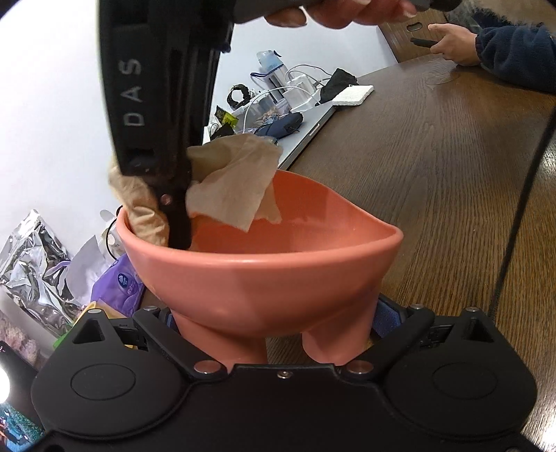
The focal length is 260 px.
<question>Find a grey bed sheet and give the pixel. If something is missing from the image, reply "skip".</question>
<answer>skip</answer>
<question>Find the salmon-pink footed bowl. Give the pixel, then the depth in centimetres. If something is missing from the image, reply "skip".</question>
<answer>(270, 279), 6 centimeters</answer>
